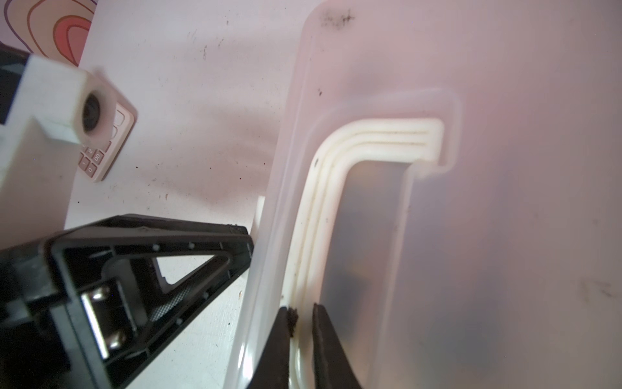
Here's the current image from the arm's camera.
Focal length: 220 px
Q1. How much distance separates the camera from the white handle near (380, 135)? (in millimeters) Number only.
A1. 95

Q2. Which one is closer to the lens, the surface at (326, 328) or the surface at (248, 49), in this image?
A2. surface at (326, 328)

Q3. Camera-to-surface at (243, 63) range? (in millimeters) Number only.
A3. 289

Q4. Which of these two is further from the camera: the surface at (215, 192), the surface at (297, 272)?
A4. surface at (215, 192)

